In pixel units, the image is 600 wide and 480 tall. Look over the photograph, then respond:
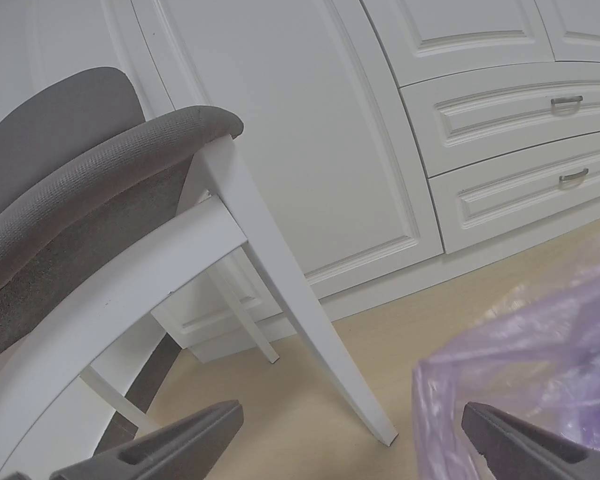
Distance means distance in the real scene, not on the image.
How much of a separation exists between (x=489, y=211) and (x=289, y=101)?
472mm

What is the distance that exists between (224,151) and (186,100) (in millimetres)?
405

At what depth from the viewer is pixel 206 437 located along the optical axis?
0.061 meters

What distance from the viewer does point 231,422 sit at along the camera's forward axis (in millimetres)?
74

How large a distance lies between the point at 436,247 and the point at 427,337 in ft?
0.671

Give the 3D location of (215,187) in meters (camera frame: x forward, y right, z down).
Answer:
(0.165, -0.057, -0.036)

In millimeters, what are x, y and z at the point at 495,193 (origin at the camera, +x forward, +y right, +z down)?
(423, 413, -120)

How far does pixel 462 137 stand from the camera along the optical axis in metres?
0.404

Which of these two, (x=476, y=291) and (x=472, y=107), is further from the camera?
(x=476, y=291)

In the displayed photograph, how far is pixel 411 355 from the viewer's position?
391 millimetres

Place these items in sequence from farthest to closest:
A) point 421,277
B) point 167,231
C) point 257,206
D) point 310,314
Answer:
point 421,277 > point 310,314 > point 257,206 > point 167,231

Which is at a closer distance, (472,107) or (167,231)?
(167,231)

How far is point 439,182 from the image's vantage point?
1.446ft

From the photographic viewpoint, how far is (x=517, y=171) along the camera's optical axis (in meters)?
0.397

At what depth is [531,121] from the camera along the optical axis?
35.5 centimetres

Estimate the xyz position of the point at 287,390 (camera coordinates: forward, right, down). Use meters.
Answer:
(0.463, -0.038, 0.319)

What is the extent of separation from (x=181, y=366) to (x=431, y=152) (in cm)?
98.2

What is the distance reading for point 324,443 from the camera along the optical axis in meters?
0.314

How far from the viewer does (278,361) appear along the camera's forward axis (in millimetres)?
568

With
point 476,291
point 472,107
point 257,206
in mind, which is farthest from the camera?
point 476,291

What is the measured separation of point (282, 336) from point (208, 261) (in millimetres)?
544

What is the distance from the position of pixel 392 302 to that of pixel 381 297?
0.104 ft

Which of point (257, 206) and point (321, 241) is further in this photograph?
point (321, 241)
